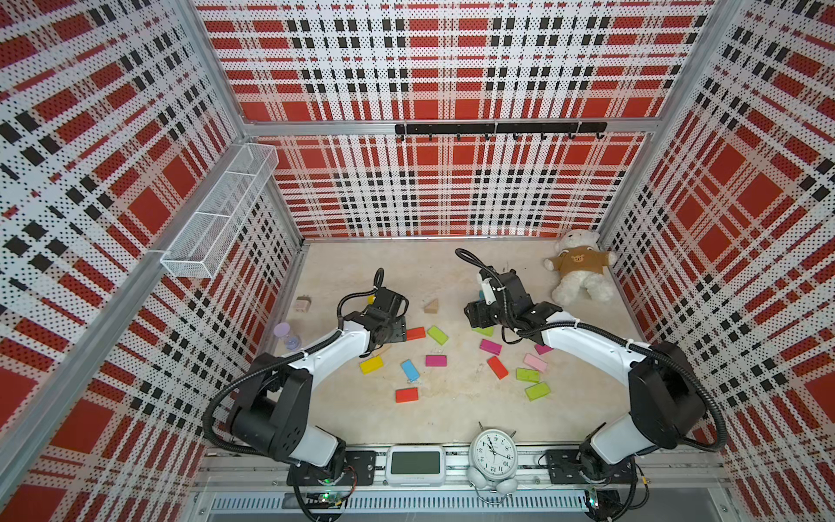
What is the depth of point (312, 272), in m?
1.155
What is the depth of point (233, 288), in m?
0.891
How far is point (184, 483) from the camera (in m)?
0.711
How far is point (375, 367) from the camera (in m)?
0.906
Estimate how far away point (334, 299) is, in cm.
106.1
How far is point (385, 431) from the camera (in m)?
0.809
